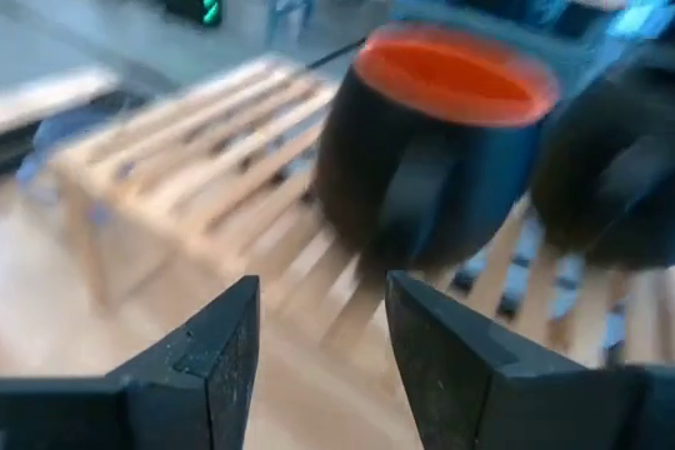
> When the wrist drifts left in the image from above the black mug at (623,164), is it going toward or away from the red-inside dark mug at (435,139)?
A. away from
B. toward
B
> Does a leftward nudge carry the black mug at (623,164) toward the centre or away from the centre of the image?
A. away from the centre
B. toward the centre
B
